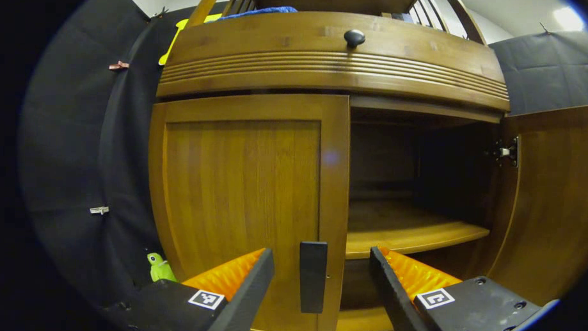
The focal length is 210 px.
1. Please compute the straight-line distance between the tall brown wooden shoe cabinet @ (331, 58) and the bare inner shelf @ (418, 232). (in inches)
13.2in.
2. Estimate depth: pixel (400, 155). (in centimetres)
55.5cm.
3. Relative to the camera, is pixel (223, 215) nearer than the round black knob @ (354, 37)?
No.
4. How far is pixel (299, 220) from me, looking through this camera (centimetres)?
23.9cm.
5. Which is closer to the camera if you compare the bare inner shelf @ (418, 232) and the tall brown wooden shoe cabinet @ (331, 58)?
The tall brown wooden shoe cabinet.
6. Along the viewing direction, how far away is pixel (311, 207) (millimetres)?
237mm.
